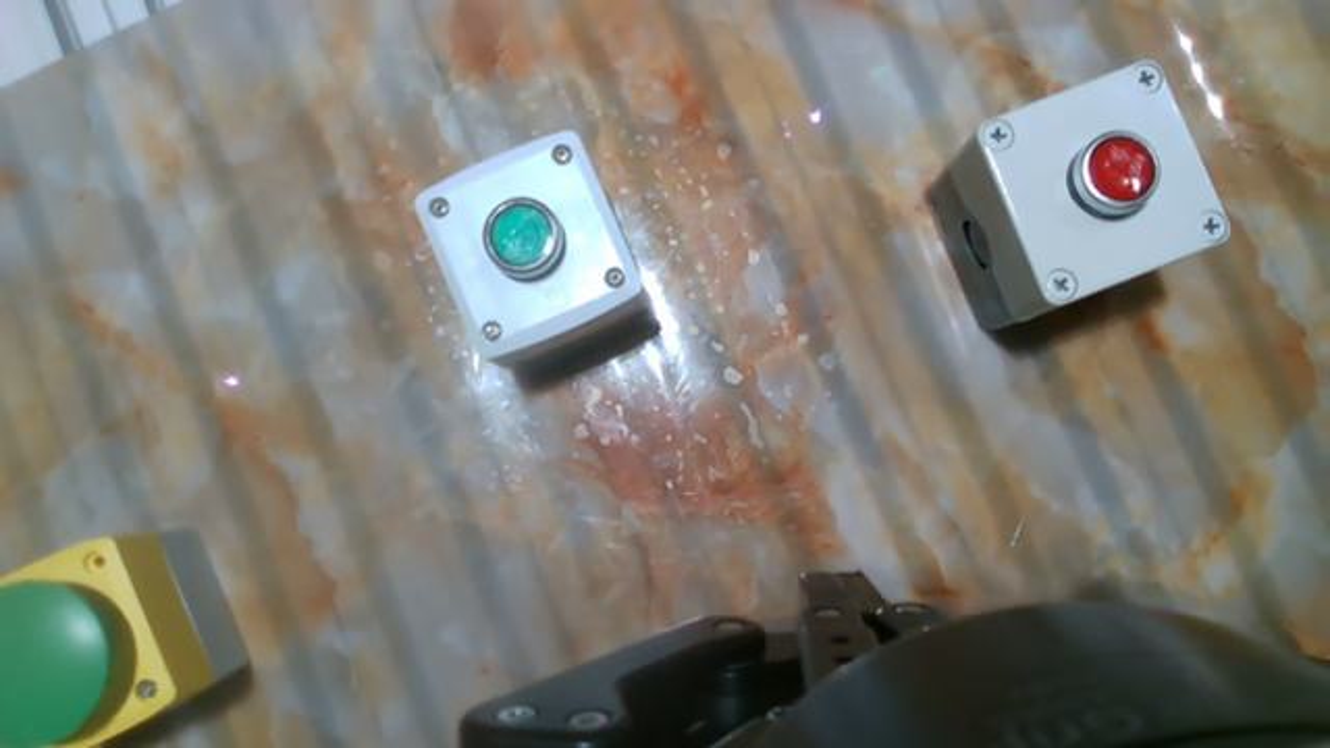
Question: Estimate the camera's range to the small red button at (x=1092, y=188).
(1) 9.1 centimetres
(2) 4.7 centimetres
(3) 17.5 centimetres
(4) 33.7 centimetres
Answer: 4

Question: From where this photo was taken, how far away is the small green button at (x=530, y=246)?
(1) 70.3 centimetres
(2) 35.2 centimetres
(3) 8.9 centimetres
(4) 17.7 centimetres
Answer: 2

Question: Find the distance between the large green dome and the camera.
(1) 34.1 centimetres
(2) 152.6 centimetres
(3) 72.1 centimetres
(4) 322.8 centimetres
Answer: 1

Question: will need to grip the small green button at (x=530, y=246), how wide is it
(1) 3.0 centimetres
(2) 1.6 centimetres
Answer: 1

